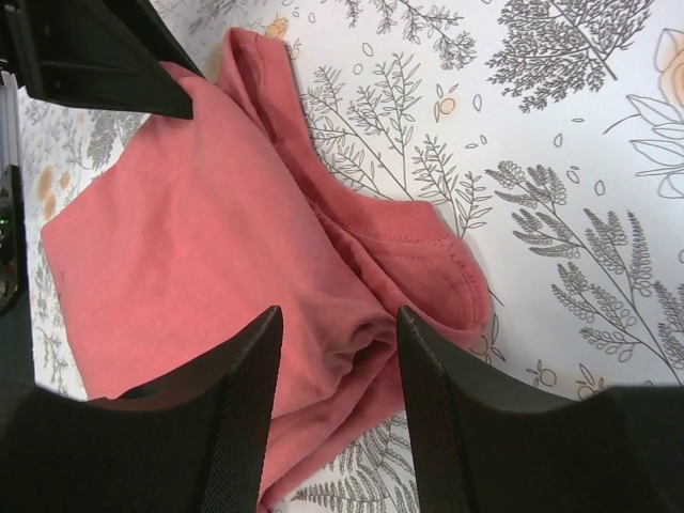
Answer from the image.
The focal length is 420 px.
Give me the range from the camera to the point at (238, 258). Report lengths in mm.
approximately 206mm
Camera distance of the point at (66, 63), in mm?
approximately 226mm
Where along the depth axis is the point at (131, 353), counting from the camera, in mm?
approximately 224mm
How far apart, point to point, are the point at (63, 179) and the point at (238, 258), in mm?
approximately 350mm
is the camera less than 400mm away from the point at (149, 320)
yes
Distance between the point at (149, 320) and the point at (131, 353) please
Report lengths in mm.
approximately 19mm
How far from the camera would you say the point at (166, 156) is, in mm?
approximately 264mm
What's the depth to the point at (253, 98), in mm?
approximately 255mm
